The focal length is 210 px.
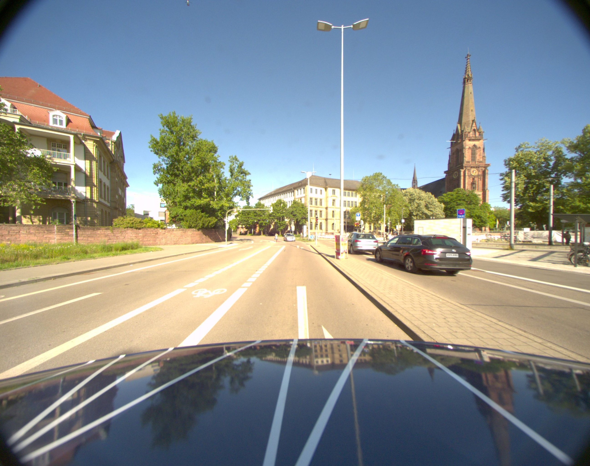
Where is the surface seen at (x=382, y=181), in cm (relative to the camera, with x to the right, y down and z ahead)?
(2688, -1648, 6412)

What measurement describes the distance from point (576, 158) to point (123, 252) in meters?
73.9

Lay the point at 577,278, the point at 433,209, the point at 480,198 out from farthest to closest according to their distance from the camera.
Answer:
the point at 480,198 → the point at 433,209 → the point at 577,278

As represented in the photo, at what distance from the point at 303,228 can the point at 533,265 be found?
59056mm

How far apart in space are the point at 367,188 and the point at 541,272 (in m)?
58.6

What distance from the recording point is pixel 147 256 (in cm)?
1502

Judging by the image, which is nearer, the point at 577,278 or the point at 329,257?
the point at 577,278

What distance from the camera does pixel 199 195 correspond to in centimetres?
3237

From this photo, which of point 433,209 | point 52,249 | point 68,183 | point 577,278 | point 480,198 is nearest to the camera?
point 577,278

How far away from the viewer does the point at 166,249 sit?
69.6 ft

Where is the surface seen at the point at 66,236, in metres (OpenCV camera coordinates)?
(-21.87, 0.07, 19.74)

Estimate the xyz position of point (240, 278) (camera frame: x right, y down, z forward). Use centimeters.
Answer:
(-210, 165, 790)

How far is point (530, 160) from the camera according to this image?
41.1 meters

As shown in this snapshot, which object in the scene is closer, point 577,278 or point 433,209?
point 577,278

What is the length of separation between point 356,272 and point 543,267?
10.0 meters

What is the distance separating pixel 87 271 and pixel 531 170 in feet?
213

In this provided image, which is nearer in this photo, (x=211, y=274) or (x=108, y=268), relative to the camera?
(x=211, y=274)

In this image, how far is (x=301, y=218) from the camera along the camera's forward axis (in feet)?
241

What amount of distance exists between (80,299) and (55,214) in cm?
3507

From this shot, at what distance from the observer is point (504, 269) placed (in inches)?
378

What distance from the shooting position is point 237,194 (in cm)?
3558

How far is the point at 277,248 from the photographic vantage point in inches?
891

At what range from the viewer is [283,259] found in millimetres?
13153
